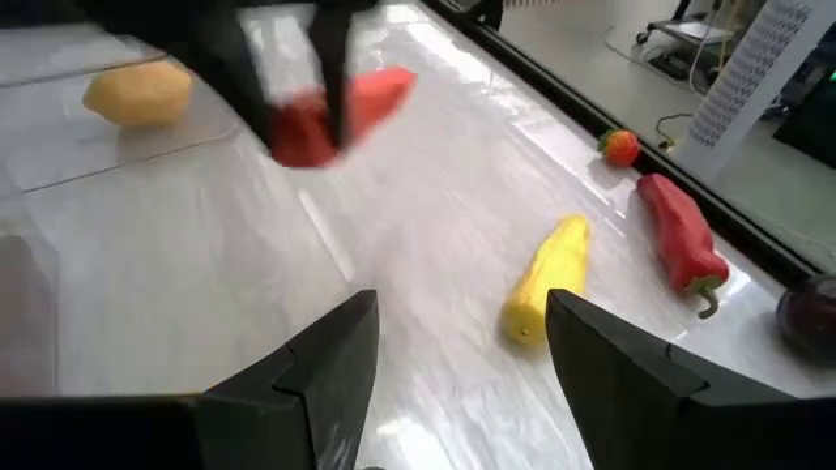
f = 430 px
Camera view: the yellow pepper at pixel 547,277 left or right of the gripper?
Right!
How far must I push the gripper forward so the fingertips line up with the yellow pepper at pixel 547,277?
13.9 cm or so.
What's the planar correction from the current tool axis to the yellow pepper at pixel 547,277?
It's 6.6 cm to the right and 5.7 cm down in the gripper's frame.
